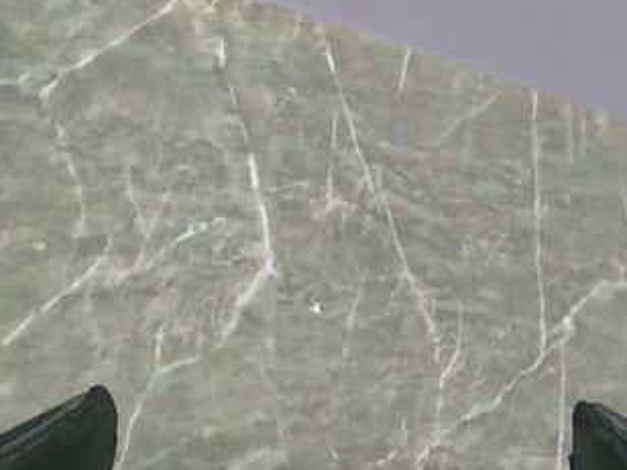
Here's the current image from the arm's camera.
From the viewpoint of this photo, the spot at (x=178, y=33) is 62.1 cm away.
The spot at (x=269, y=359) lies at a distance from the spot at (x=338, y=397) of about 5.1 cm.
When the spot at (x=564, y=332) and the spot at (x=338, y=397) are compared by distance to the camera, the closer is the spot at (x=338, y=397).
In this image, the depth of the spot at (x=49, y=228) is roughly 48.5 cm.
From the viewpoint of this photo, the spot at (x=507, y=235) is 66.6 cm away.
